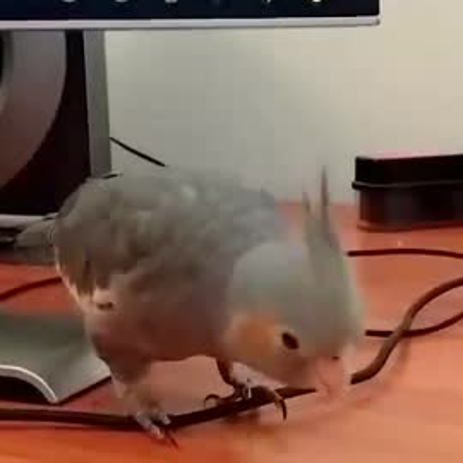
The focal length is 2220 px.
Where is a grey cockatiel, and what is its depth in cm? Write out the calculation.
Pixel: (206, 282)
Edges: (55, 240), (360, 326)
Size in pixels = √((360 − 55)² + (326 − 240)²) = 317 px
Physical size ≈ 16.1 cm
Distance from the camera = focal length × physical size / size in pixels = 2220 × 16.1 / 317 = 112.8 cm
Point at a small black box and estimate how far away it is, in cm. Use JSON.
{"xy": [427, 191], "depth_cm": 171.9}
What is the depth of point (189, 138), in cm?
199.3
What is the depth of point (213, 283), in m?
1.115
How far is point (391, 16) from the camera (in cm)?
185.9
